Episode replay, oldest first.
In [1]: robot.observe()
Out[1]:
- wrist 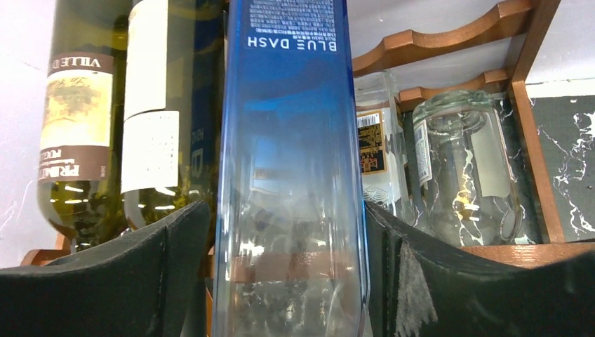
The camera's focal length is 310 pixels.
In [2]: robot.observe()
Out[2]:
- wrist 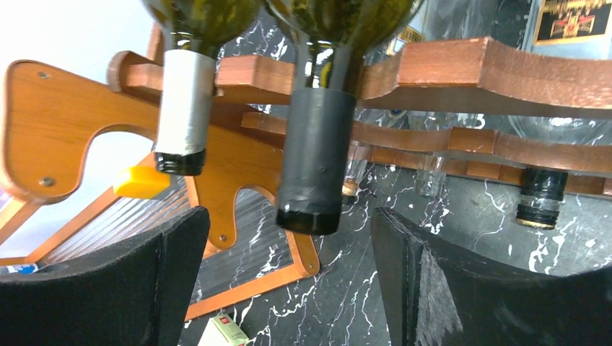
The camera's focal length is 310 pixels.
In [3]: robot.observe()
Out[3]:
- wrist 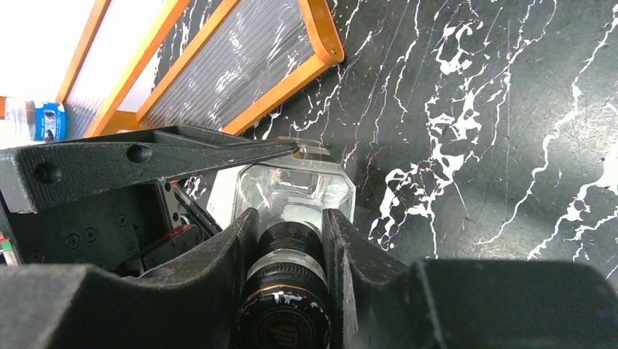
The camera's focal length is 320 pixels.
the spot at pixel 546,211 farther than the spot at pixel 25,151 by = 120 mm
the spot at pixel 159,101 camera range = 618 mm
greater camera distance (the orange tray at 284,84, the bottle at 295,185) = the orange tray
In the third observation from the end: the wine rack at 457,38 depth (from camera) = 285 mm
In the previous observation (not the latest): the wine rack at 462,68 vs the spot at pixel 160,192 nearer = the wine rack at 462,68
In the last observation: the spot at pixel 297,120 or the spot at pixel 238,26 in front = the spot at pixel 297,120
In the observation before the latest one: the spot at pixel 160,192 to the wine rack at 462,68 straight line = 324 mm
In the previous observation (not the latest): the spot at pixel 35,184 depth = 190 mm
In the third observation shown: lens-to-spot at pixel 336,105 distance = 348 mm
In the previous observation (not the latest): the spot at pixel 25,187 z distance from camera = 185 mm
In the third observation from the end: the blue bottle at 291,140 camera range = 130 mm
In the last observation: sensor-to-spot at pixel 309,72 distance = 338 mm
